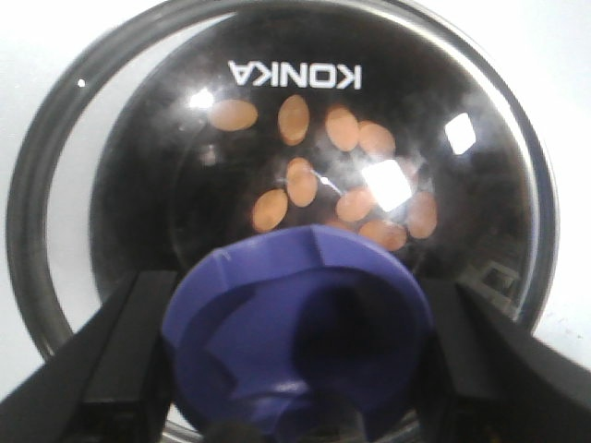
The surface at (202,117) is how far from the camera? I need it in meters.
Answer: 0.233 m.
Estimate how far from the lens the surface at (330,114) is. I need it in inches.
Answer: 9.7 in.
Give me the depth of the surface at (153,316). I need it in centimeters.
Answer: 9.2 cm.
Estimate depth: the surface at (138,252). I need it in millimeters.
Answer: 238 mm.
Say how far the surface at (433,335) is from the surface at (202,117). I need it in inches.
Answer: 6.8 in.
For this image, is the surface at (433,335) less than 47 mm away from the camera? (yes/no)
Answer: No.
